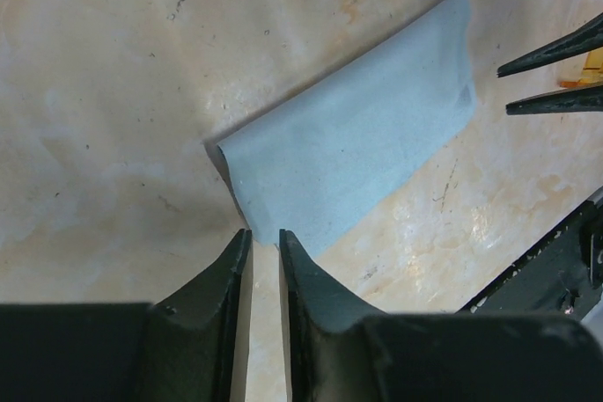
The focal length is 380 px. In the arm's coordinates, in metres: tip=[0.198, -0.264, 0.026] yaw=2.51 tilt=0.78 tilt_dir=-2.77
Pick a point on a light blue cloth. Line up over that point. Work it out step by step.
Light blue cloth: pixel (334, 149)
Going straight down, the gripper lands at: (249, 229)
Gap right in the image ≈ 0.041 m
Gap up in the image ≈ 0.032 m
Image right, in the arm's axes = (cos(yaw), sin(yaw)) = (cos(2.51), sin(2.51)) = (-0.807, 0.590)
Image up, in the arm's axes = (-sin(yaw), cos(yaw)) = (-0.590, -0.807)
Move = gap right · image right + gap up · image up = 0.041 · (-0.807, 0.590) + 0.032 · (-0.590, -0.807) = (-0.052, -0.002) m
Target = tip + move = (0.198, -0.264) + (-0.052, -0.002) = (0.146, -0.266) m
Distance to move = √((-0.052)² + (-0.002)²) = 0.052 m
Lined up before the move (within 0.02 m)? 0.052 ≥ 0.02, so no
